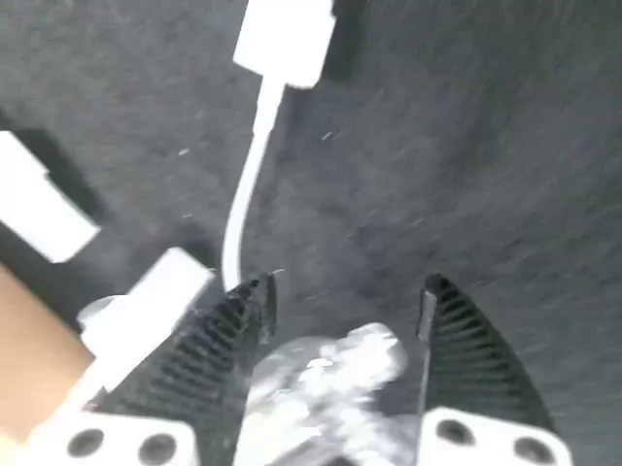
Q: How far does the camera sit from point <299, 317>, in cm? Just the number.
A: 16.9
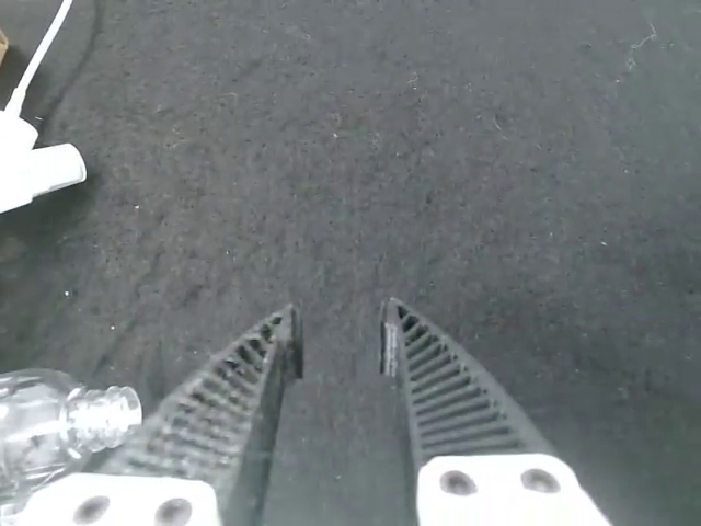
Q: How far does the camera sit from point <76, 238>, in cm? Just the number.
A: 21.4
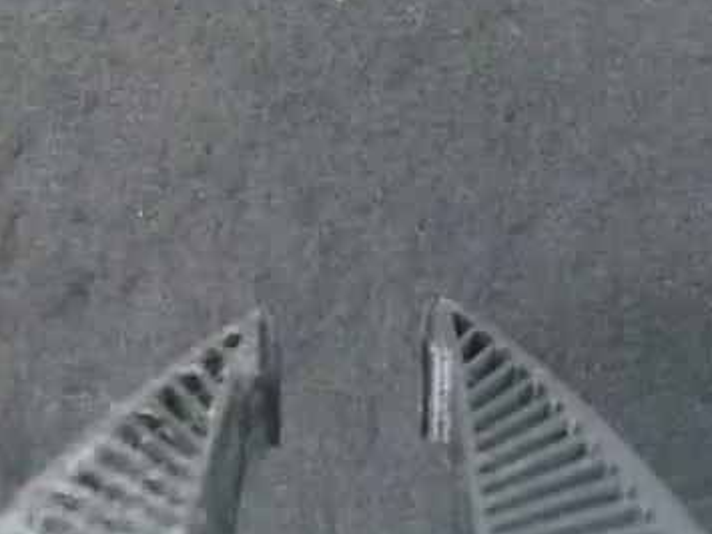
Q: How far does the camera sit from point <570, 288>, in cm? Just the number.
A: 19.6
